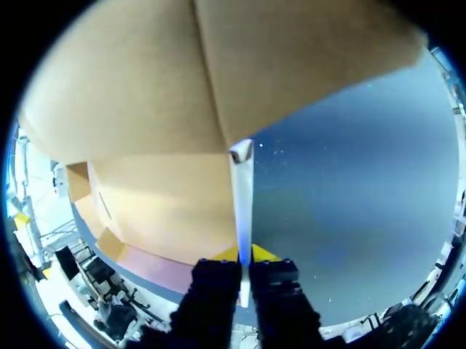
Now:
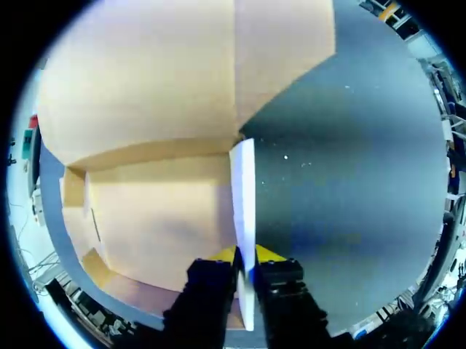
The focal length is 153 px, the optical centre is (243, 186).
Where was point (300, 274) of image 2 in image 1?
on the gripper
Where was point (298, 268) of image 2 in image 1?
on the gripper
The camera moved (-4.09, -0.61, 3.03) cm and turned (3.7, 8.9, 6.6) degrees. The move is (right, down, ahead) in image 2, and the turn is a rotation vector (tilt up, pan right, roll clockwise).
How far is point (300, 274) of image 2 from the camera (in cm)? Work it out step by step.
Same point in image 1: it moves with the camera, so can't triangulate
Depth: about 6.6 cm
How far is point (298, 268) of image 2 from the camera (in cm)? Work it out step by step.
Same point in image 1: it moves with the camera, so can't triangulate
Depth: about 7.0 cm
